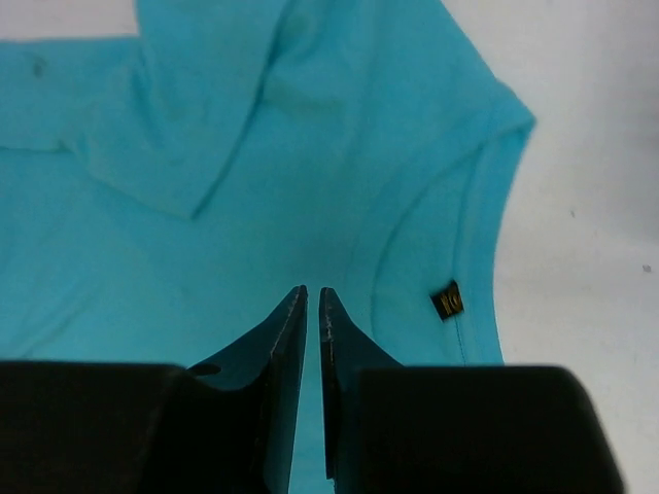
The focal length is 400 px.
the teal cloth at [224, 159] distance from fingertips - 109 mm
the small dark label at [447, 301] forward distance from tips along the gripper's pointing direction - 39 mm
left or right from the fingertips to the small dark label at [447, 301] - Right
